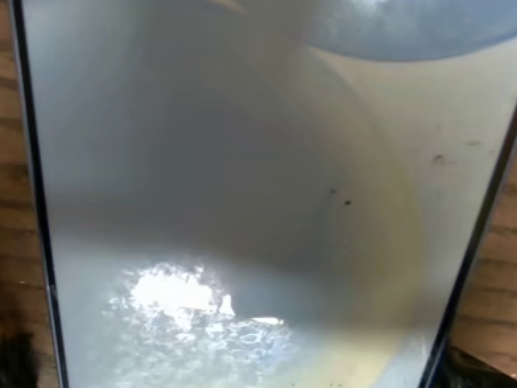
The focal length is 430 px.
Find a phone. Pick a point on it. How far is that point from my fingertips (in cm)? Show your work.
Where the fingertips would meet: at (222, 365), depth: about 9.5 cm
Phone: at (276, 115), depth: about 6.7 cm
Forward = object depth - fingertip depth = 6.7 - 9.5 = -2.8 cm
Right of the fingertips: about 0.9 cm
Down from the fingertips: about -4.9 cm
Total distance = sqrt(forward^2 + right^2 + down^2) = sqrt((-2.8)^2 + 0.9^2 + (-4.9)^2) = 5.7 cm
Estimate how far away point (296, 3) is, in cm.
6.1
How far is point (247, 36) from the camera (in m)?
0.062
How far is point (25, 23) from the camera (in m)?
0.064
